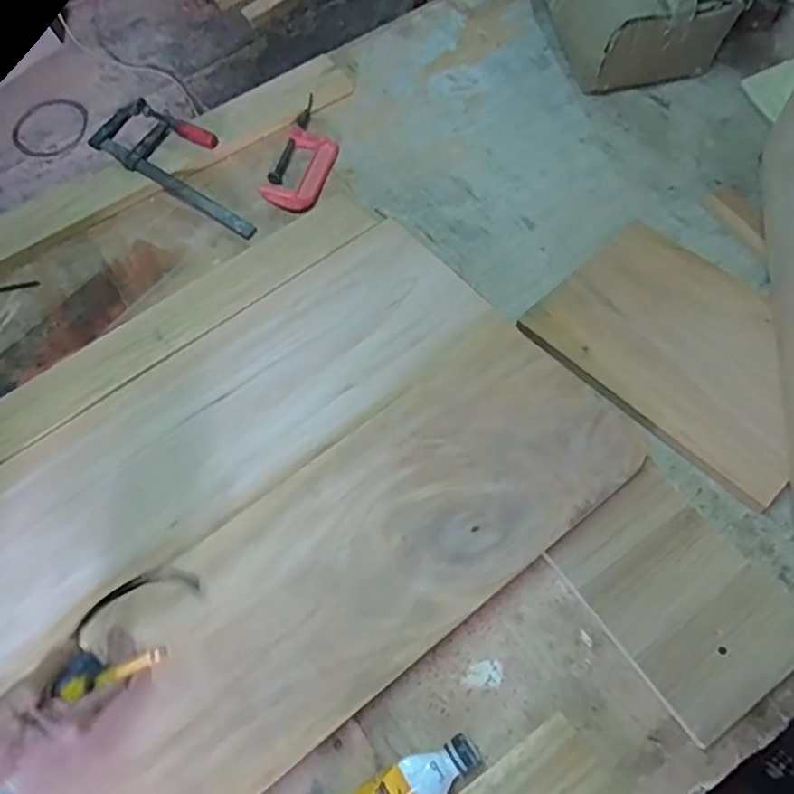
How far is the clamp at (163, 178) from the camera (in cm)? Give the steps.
Endpoints: (92, 135), (256, 232)
Actual size ≈ 31.8 cm
Size in pixels = √((256 - 92)² + (232 - 135)²) = 191 px
Focal length ≈ 630 px
Distance from the camera = focal length · actual size / size in pixels = 630 · 31.8 / 191 = 104.9 cm
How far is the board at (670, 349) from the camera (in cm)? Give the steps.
Endpoints: (545, 296), (789, 480)
Actual size ≈ 38.7 cm
Size in pixels = √((789 - 545)² + (480 - 296)²) = 306 px
Distance from the camera = focal length · actual size / size in pixels = 630 · 38.7 / 306 = 79.7 cm
